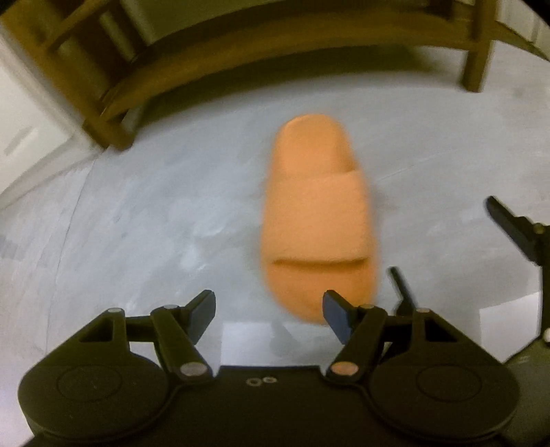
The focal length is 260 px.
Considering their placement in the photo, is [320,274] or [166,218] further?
[166,218]

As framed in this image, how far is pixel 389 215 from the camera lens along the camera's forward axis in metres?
0.255

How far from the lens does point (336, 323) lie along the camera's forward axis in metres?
0.117

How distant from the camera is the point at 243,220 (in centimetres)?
29.6

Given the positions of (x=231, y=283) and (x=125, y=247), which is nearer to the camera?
(x=231, y=283)

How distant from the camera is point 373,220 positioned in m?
0.258

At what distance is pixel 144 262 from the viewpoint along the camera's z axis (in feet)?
1.013

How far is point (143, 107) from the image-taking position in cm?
49.0

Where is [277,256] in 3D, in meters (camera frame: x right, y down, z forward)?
(0.004, 0.015, 0.213)

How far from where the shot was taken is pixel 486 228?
21.7cm

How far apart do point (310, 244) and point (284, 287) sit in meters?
0.044

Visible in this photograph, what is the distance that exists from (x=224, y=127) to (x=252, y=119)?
1.79 inches

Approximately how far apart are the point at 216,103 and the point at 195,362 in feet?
1.480

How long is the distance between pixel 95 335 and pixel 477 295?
0.299 meters

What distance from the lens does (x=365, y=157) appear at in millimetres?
291

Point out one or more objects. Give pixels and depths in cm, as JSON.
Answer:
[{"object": "wooden shoe rack", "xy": [220, 65], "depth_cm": 29.6}, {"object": "pale floor", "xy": [137, 213], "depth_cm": 34.9}, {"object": "orange slipper", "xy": [317, 220], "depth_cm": 20.1}]

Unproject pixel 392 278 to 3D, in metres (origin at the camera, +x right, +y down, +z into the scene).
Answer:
(0.115, 0.039, 0.228)
